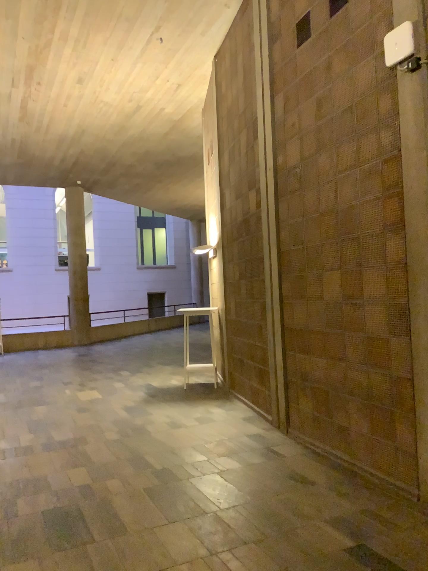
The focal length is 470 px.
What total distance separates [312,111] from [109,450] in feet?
11.5

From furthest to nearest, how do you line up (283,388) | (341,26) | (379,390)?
(283,388) > (341,26) > (379,390)

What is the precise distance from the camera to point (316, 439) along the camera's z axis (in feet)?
13.7

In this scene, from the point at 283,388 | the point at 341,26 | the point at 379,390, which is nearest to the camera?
the point at 379,390

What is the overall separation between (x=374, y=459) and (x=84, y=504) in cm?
209

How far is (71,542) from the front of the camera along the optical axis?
277cm

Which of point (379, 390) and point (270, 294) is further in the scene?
point (270, 294)

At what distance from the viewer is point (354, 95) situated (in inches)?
141

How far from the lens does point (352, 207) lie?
144 inches

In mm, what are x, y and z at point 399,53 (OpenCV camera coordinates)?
(1171, -1421, 2988)

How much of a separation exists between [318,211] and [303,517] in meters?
2.39

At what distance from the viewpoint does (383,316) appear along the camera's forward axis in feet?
11.1

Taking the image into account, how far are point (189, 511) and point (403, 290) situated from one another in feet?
6.70

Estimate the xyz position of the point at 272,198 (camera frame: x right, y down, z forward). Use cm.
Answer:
(61, -84, 491)

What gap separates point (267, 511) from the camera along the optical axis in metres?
3.06

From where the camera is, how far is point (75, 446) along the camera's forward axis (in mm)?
4457

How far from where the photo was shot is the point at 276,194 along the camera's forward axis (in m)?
4.84

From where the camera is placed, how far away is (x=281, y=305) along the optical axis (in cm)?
477

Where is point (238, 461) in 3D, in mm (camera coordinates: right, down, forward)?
(211, 1511, 3932)

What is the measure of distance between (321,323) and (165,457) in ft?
5.82

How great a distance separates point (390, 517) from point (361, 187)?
2241 mm

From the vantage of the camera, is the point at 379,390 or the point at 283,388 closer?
the point at 379,390
